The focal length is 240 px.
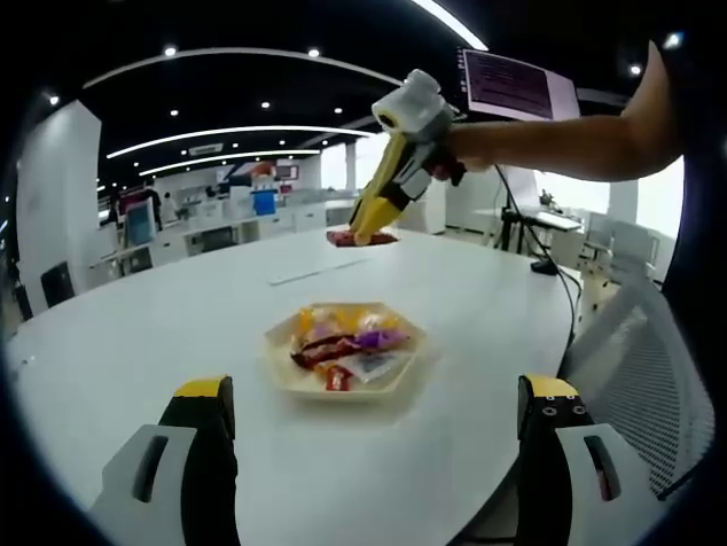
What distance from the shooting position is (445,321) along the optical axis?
0.39m

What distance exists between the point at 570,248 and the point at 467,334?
3090 mm

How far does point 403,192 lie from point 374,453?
264 mm

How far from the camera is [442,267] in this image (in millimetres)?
649

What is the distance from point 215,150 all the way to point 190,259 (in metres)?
5.96

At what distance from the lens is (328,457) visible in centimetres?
17.4

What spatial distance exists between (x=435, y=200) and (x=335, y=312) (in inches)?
176.81

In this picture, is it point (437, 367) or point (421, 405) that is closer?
point (421, 405)

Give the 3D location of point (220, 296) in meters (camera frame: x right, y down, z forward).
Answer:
(-0.345, 0.056, 0.510)

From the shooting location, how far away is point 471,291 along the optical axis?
492 millimetres

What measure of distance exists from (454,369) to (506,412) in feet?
0.30

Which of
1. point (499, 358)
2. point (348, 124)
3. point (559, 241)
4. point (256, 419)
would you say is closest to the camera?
point (256, 419)

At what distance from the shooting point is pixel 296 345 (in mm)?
323

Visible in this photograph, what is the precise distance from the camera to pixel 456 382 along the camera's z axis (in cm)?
25.6

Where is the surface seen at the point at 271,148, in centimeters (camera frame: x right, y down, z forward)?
(-261.5, -347.2, 580.3)

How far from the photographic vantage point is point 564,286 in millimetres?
481

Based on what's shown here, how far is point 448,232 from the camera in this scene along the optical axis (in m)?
4.90

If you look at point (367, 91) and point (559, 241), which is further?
point (367, 91)

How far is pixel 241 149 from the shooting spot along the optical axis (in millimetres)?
5383

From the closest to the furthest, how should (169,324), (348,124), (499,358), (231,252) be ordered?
(499,358), (169,324), (231,252), (348,124)

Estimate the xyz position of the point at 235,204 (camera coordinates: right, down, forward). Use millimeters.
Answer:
(-1343, -711, 2216)

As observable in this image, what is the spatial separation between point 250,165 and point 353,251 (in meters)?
6.28
